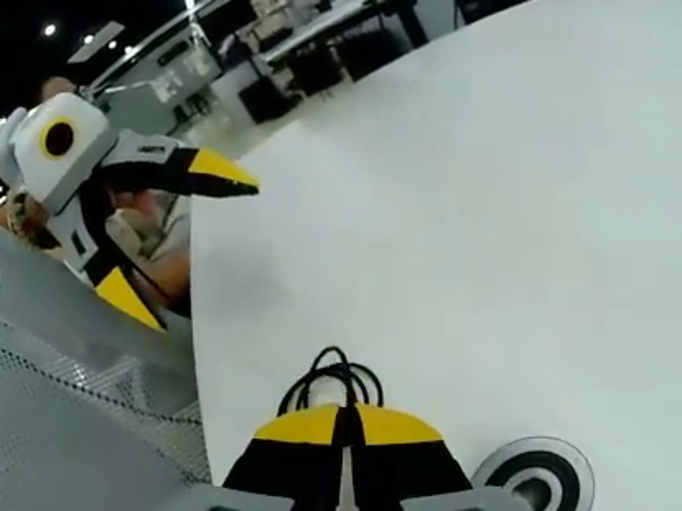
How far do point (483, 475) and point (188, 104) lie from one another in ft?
17.133

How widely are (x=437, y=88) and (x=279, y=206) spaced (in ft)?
0.729

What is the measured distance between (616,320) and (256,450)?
142 mm

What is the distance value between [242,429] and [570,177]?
23.7 cm

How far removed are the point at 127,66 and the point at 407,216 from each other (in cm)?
587.2

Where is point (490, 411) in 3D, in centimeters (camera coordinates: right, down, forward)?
(5.8, 6.2, 11.8)

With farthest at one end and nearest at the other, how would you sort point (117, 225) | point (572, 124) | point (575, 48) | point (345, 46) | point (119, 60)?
point (119, 60)
point (345, 46)
point (117, 225)
point (575, 48)
point (572, 124)

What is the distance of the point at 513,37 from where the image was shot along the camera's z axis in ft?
1.249

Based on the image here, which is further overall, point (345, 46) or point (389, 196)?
point (345, 46)

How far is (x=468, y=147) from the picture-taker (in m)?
0.244

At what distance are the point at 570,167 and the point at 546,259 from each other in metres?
0.077

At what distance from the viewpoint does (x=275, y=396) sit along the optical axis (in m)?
0.172

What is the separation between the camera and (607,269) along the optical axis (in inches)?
5.04

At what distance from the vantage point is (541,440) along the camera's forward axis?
8.5 cm

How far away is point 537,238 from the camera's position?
16.1cm

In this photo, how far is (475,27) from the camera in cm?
48.8

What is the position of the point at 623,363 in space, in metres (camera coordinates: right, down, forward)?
(0.110, 0.045, 0.099)

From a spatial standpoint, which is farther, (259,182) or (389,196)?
(259,182)

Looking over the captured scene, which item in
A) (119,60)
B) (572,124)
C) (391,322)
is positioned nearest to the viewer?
(391,322)

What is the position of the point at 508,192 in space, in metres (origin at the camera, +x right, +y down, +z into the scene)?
(0.102, -0.038, 0.193)

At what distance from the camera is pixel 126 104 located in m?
4.050

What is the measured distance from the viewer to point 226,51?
10.371 ft

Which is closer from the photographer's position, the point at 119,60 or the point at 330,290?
the point at 330,290
